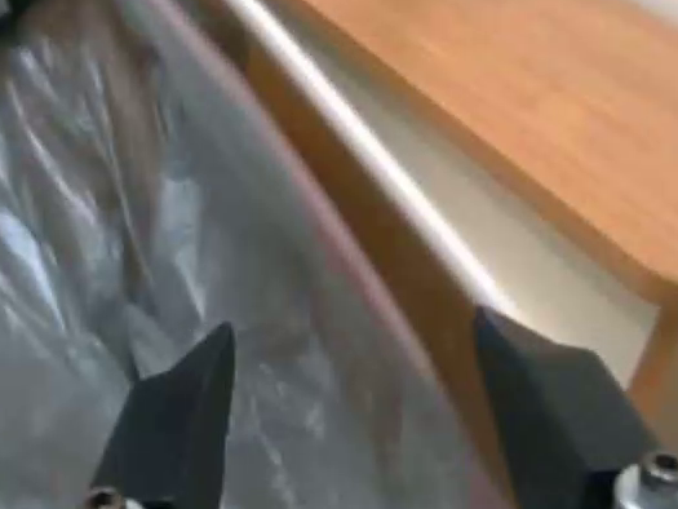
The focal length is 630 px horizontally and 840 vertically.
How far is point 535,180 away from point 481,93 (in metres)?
0.078

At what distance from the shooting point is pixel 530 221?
35.5 cm

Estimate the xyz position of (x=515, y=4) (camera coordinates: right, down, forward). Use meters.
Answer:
(0.145, -0.154, 0.532)

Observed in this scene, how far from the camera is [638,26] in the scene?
1.813 feet

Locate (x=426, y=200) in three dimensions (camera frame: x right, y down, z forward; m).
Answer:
(0.056, -0.026, 0.408)

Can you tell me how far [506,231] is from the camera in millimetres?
370

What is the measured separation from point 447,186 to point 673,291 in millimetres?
143

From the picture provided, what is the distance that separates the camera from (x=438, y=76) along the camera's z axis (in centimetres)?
40.0

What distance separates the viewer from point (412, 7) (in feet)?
1.579

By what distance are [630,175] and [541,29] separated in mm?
178

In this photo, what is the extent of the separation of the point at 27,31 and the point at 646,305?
28.7cm

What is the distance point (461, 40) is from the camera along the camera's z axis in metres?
0.452

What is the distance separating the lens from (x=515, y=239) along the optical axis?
366 mm

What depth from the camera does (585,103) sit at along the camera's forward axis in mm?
413

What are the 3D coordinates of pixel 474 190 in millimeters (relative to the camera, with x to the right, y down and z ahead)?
(80, -28, 380)

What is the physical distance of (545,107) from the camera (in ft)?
1.305
